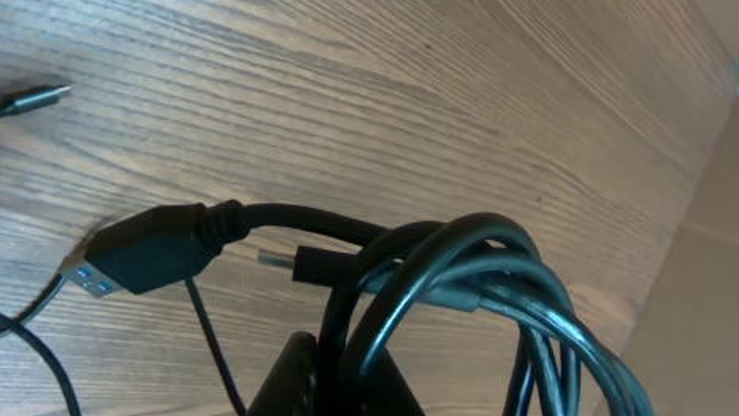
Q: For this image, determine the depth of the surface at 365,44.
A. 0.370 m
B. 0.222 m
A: A
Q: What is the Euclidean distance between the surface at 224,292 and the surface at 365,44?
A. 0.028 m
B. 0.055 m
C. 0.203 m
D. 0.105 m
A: C
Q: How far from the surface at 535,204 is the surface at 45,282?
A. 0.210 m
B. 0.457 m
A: B
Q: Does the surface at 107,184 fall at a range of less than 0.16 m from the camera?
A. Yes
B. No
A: B
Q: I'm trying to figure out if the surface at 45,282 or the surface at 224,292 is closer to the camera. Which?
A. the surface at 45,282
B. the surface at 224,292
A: A
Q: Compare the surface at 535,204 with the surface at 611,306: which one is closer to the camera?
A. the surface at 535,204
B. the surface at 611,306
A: A
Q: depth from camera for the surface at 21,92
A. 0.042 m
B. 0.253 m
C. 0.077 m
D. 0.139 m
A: B
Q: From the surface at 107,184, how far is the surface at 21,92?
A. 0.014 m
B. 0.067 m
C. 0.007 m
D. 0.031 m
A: B
